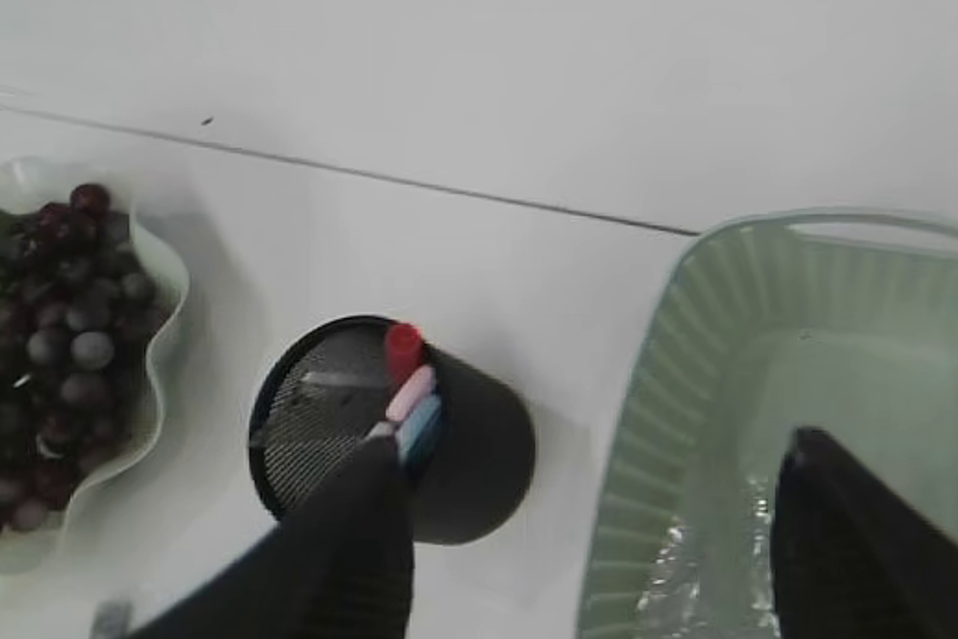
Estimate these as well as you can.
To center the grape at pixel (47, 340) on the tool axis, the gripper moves 24.9 centimetres left and 13.6 centimetres down.
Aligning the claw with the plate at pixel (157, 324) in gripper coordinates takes 21.5 centimetres left and 14.7 centimetres down.
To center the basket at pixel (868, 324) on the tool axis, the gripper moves 12.5 centimetres right and 10.9 centimetres down.
